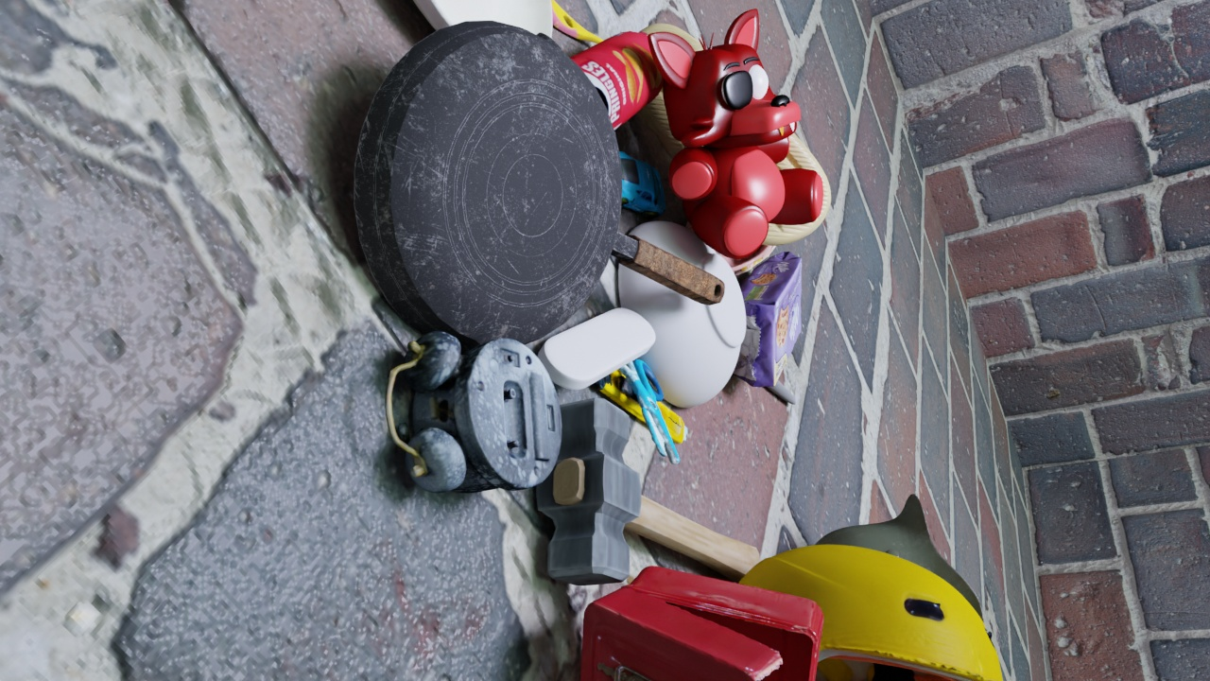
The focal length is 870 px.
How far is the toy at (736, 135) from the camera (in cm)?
76.9
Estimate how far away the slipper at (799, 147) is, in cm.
87.6
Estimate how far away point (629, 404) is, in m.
0.72
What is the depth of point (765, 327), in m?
0.93
